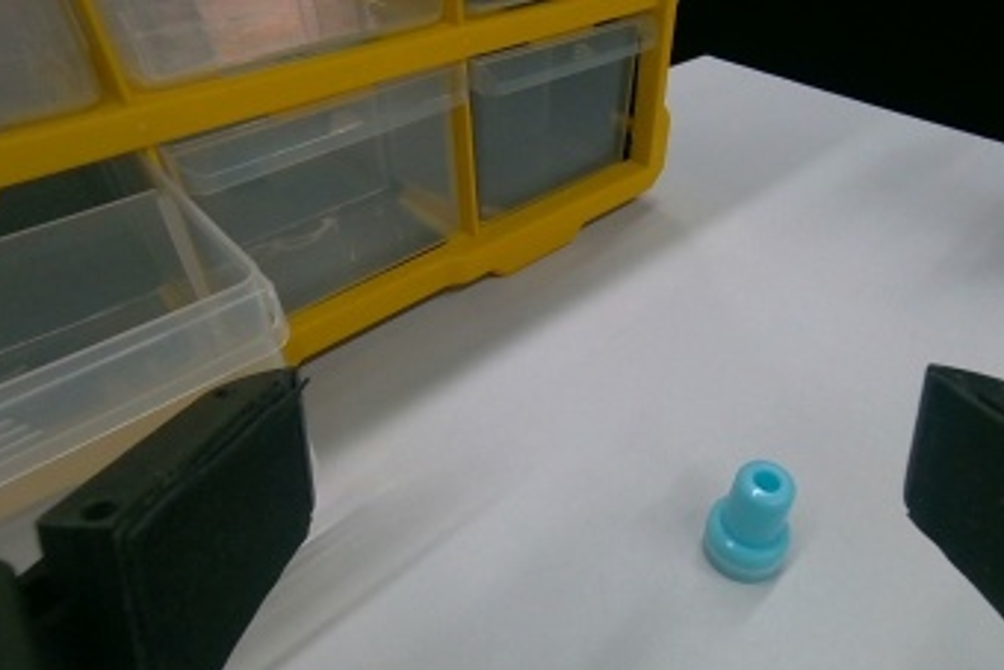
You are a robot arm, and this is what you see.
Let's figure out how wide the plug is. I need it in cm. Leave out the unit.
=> 2.6
